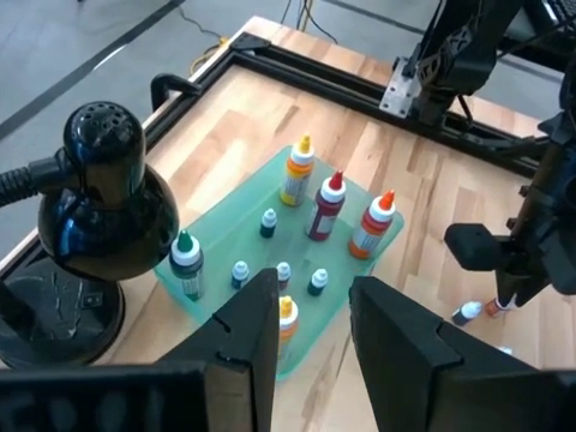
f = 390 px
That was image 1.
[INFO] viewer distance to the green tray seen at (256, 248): 50.0 centimeters.
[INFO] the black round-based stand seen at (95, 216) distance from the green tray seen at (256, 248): 21.7 centimeters.
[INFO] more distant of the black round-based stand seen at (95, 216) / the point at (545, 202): The point at (545, 202).
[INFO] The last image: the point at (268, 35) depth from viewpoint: 78.4 centimeters.
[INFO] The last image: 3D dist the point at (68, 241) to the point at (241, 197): 23.9 centimeters.
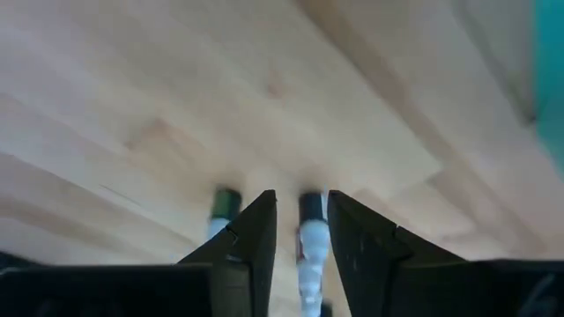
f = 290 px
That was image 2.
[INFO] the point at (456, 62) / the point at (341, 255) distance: 10.0 centimeters.
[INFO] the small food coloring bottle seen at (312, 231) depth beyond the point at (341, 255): 7.1 centimeters.
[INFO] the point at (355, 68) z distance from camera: 13.0 centimeters.
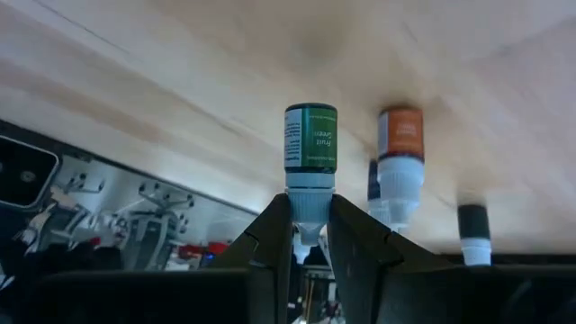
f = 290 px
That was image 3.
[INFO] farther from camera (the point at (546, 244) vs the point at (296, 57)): The point at (546, 244).
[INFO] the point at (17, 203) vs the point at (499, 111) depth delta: 8.4 centimeters.
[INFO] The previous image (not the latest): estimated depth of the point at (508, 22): 11.5 centimeters.
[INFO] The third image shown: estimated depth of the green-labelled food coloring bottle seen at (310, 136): 9.6 centimeters.
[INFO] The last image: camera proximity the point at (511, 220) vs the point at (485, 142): The point at (485, 142).
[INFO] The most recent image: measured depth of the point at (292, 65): 11.3 centimeters.
